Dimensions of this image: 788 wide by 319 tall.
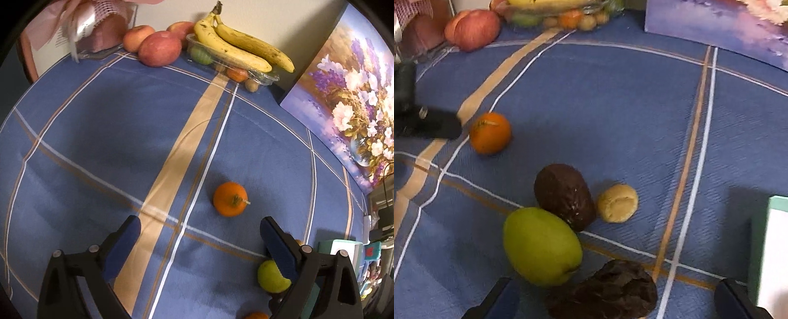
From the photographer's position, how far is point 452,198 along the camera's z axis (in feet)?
0.599

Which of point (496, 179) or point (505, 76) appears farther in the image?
point (505, 76)

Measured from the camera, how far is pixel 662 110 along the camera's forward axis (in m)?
0.212

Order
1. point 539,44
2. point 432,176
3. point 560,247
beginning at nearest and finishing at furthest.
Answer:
1. point 560,247
2. point 432,176
3. point 539,44

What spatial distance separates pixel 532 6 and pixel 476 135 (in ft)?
0.793

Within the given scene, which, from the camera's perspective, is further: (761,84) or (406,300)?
(761,84)

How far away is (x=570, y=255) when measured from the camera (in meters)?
0.123

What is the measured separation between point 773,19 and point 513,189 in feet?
1.163

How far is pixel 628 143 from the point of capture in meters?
0.193

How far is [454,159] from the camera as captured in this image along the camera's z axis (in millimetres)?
208

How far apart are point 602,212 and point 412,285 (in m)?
0.157

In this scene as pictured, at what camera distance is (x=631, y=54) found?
27.8 cm

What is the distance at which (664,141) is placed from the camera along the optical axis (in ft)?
0.627

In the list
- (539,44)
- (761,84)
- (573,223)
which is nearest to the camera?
(573,223)

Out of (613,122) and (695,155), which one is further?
(613,122)

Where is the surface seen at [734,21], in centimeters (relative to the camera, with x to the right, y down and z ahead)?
(17.4, -19.1, 25.8)

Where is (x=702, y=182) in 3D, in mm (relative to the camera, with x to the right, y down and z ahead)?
(78, 14, 166)

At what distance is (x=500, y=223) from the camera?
16.5 centimetres

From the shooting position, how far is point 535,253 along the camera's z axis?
0.393 feet

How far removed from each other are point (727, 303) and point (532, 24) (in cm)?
42.6

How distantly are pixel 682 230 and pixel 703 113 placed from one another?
4.43 inches

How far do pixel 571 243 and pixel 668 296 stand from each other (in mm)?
63

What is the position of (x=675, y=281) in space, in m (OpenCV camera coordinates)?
(0.049, 0.069, 0.128)
